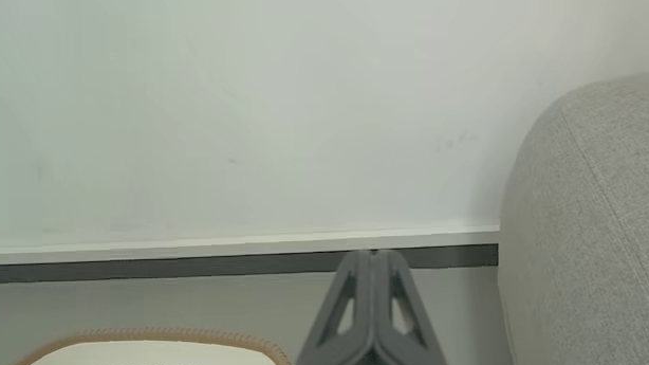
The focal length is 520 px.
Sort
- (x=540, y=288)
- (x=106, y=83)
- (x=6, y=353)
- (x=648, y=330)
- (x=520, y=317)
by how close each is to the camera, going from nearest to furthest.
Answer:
(x=648, y=330), (x=540, y=288), (x=520, y=317), (x=106, y=83), (x=6, y=353)

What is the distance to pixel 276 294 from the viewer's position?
2.528 ft

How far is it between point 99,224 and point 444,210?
512 mm

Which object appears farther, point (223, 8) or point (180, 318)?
point (180, 318)

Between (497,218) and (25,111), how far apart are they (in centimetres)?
64.0

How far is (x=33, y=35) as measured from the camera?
65.3 cm

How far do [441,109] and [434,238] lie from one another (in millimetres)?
192

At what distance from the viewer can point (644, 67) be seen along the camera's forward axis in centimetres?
56.0

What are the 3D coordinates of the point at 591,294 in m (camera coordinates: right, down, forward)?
(0.155, 0.065, 0.283)

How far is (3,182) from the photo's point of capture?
2.570 ft

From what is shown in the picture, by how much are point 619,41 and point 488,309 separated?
364 millimetres

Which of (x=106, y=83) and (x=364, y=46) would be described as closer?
(x=364, y=46)

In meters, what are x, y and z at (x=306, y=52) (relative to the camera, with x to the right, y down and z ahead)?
(-0.021, -0.149, 0.614)

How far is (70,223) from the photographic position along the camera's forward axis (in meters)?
0.811

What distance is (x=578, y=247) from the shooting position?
315mm

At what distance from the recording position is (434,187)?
27.09 inches

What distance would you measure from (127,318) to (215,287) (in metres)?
0.131

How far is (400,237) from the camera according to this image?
0.723 m

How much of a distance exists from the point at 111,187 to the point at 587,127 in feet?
2.070

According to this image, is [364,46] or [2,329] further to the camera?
[2,329]

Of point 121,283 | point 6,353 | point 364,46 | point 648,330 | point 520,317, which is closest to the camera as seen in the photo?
point 648,330

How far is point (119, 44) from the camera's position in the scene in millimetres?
643

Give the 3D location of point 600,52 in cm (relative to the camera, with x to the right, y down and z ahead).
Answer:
(30.7, -14.7, 56.0)
